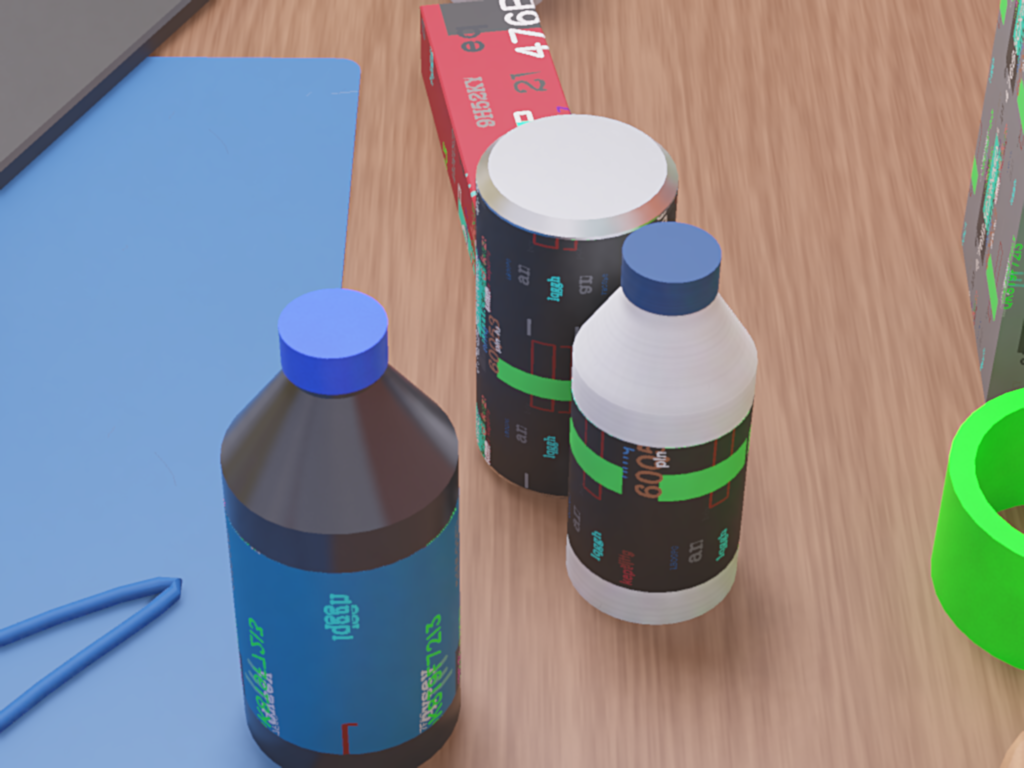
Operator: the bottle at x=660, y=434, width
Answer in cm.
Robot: Around 5.6 cm across.
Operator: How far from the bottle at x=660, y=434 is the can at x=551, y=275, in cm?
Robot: About 6.8 cm apart.
